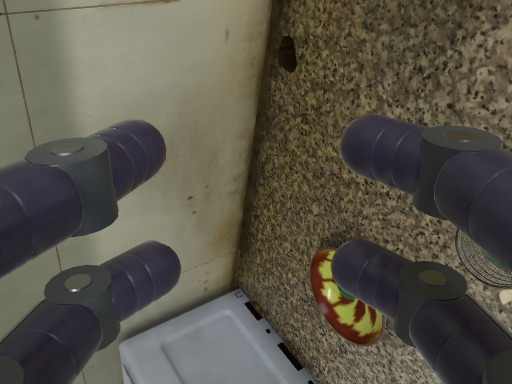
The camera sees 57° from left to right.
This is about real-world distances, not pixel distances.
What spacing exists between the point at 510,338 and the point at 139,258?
10.8 cm

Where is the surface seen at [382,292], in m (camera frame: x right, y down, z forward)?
(0.039, 0.031, 0.143)

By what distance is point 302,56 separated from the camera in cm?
55.9

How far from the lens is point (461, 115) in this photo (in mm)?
409

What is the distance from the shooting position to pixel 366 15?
0.46 meters

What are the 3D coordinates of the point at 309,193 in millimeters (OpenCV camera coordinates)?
(71, 2, 625)

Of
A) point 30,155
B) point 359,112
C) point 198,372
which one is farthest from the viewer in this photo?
point 198,372

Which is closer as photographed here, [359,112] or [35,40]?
[35,40]

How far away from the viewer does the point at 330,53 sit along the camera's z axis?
0.52 meters

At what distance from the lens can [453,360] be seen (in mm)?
116

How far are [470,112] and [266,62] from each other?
29.5 centimetres

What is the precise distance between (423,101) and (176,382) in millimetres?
554

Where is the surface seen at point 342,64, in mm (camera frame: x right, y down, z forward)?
(94, -139, 509)

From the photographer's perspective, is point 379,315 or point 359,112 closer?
point 359,112

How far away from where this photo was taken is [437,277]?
0.14 meters

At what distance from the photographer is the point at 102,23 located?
0.47 meters

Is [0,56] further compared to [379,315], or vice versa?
[379,315]

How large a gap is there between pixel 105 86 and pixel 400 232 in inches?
14.11

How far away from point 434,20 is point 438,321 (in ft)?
1.15

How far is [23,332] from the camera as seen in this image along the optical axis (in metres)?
0.12

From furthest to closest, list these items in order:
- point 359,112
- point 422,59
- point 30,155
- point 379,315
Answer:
point 379,315
point 359,112
point 422,59
point 30,155

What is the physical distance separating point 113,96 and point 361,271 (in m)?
0.44

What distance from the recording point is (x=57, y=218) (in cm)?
10.3
